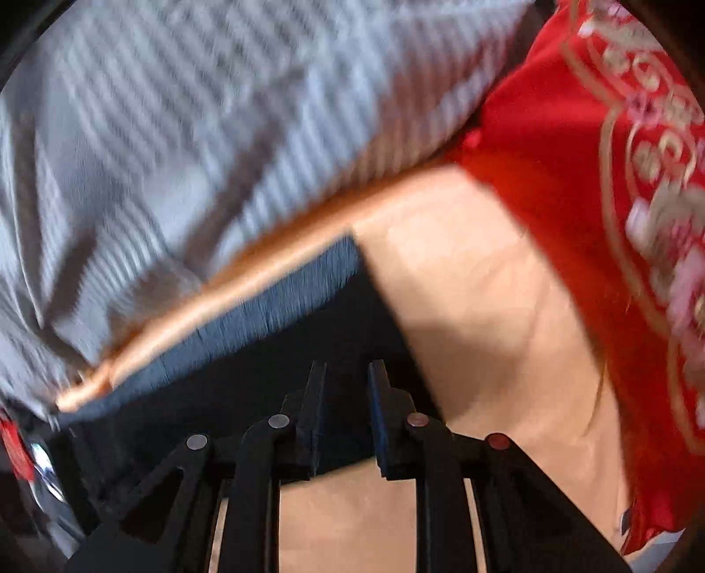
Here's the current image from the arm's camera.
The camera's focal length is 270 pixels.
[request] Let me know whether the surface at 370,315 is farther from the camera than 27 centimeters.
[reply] No
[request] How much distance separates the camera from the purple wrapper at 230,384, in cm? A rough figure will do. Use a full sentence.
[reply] No purple wrapper in view, so I can't say.
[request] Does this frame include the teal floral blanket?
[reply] No
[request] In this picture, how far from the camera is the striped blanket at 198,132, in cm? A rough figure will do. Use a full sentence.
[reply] The camera depth at the striped blanket at 198,132 is 14 centimeters.
